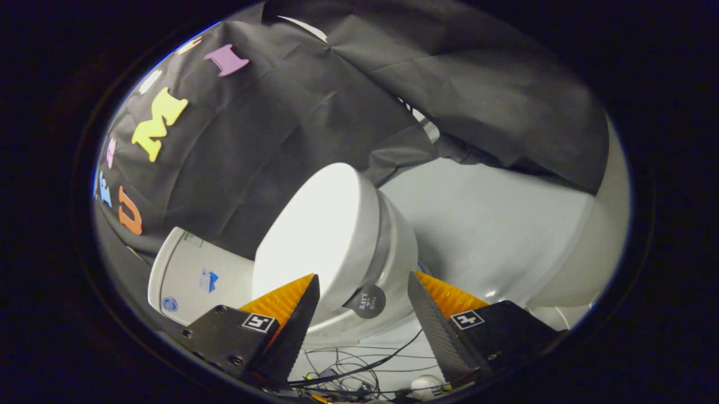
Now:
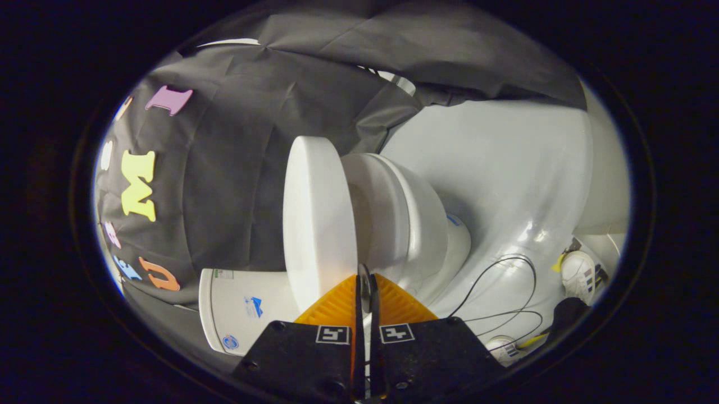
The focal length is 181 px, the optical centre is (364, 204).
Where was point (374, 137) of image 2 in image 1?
[382, 170]
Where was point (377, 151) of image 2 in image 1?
[378, 185]
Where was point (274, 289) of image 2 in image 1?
[235, 273]
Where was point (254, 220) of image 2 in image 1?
[239, 204]
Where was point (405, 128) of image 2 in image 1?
[414, 171]
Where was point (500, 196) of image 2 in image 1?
[472, 258]
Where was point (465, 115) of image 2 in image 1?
[473, 178]
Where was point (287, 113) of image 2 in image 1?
[316, 118]
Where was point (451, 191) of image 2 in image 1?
[432, 244]
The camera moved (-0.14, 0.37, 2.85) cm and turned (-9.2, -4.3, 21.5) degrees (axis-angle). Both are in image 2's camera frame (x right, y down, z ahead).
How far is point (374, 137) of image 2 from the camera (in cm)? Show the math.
Match in image 1: (382, 170)
Lens distortion: too large to triangulate
Depth by eye: about 97.6 cm
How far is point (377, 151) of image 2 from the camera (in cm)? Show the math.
Match in image 1: (378, 185)
Lens distortion: too large to triangulate
Depth by eye: about 103.7 cm
